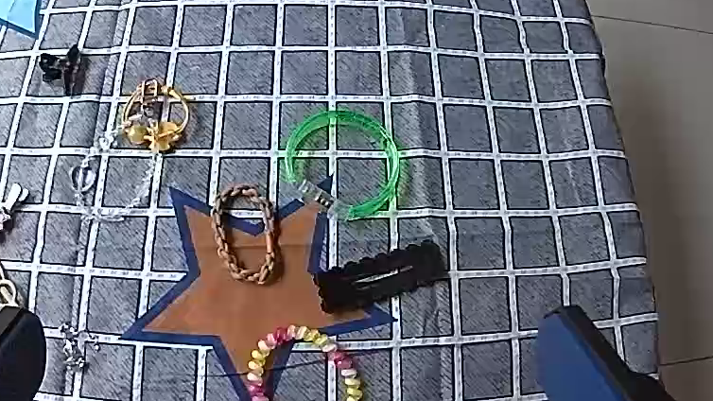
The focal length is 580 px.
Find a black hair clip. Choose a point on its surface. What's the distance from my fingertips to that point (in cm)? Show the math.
Where the fingertips would meet: pixel (293, 307), depth: about 12.9 cm
Black hair clip: pixel (369, 280), depth: about 35.9 cm
Forward = object depth - fingertip depth = 35.9 - 12.9 = 23.0 cm
Right of the fingertips: about 5.0 cm
Down from the fingertips: about 4.8 cm
Distance = sqrt(forward^2 + right^2 + down^2) = sqrt(23.0^2 + 5.0^2 + 4.8^2) = 24.0 cm
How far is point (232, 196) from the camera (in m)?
0.386
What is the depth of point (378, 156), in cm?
39.9
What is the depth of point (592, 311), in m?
0.345
